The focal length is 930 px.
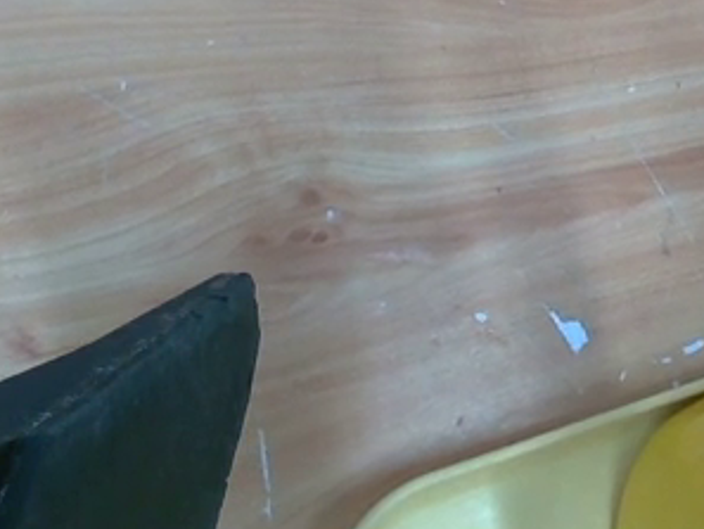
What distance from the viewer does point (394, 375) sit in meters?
0.256

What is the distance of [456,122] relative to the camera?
0.881 feet

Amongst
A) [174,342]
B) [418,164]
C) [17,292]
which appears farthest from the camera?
[418,164]

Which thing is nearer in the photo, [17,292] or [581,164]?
[17,292]

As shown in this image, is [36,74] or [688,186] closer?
[36,74]

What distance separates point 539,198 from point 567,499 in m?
0.086

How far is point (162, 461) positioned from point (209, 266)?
135 millimetres

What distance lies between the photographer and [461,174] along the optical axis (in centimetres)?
26.7

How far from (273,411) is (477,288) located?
65mm

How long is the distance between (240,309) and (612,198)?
6.45 inches

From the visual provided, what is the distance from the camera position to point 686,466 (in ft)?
0.759

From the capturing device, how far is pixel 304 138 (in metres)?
0.259

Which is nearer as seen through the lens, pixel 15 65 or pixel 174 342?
pixel 174 342

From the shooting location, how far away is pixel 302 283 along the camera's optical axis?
254 millimetres

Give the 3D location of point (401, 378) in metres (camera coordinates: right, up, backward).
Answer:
(0.014, -0.031, -0.257)

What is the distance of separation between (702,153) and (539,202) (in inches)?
2.41

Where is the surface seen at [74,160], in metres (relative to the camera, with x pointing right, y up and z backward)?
(-0.069, 0.027, -0.247)

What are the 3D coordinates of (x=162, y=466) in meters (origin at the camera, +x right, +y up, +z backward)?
(-0.022, -0.024, -0.118)

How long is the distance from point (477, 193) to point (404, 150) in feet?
0.081

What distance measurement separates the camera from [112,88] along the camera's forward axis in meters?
0.250

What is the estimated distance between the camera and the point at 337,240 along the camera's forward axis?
25.8 cm

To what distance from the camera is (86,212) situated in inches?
9.67

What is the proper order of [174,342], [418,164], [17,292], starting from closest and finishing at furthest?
[174,342]
[17,292]
[418,164]
